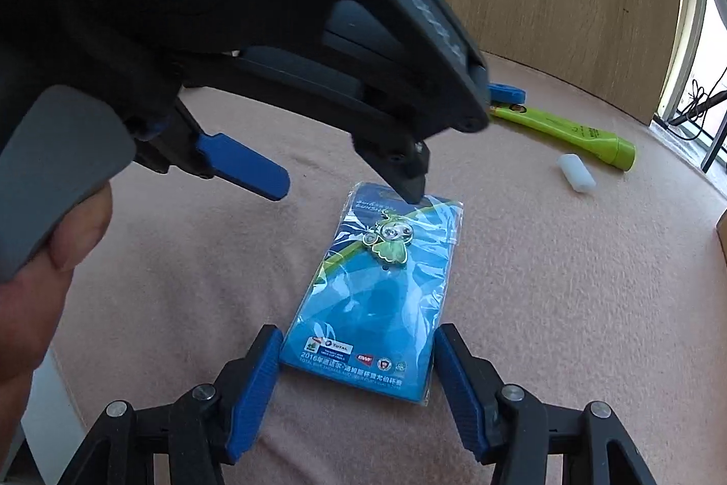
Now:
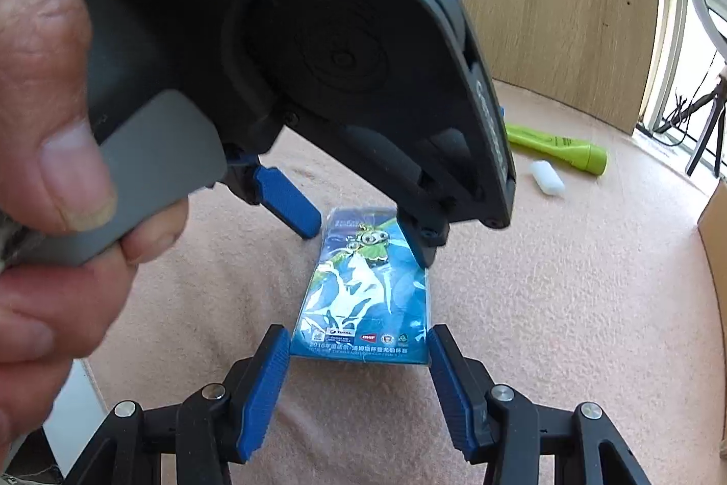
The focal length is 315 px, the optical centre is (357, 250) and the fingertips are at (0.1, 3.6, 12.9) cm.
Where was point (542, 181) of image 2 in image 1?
[572, 177]
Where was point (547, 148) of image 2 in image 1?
[573, 138]
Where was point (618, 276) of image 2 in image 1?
[650, 288]
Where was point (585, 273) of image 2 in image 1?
[620, 285]
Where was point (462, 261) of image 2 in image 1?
[494, 274]
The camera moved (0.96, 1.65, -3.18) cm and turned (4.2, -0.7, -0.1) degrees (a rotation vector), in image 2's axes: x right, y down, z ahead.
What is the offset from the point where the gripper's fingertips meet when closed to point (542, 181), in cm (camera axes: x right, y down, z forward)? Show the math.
In image 1: (572, 177)
Lens distortion: too large to triangulate
Estimated depth ≈ 22.7 cm
Right of the camera ≈ 15.5 cm
Down from the camera ≈ -5.8 cm
Offset = (right, down, depth) − fingertips = (15.5, -5.8, 22.7) − (0.1, 3.6, 12.9) = (15.4, -9.4, 9.8) cm
If I closed now, would that point be between the fingertips? no
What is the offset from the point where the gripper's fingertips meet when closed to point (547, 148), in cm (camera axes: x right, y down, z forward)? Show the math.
In image 1: (573, 138)
Lens distortion: too large to triangulate
Estimated depth ≈ 25.5 cm
Right of the camera ≈ 18.5 cm
Down from the camera ≈ -9.9 cm
Offset = (right, down, depth) − fingertips = (18.5, -9.9, 25.5) − (0.1, 3.6, 12.9) = (18.4, -13.5, 12.6) cm
If I closed now, would that point be between the fingertips? no
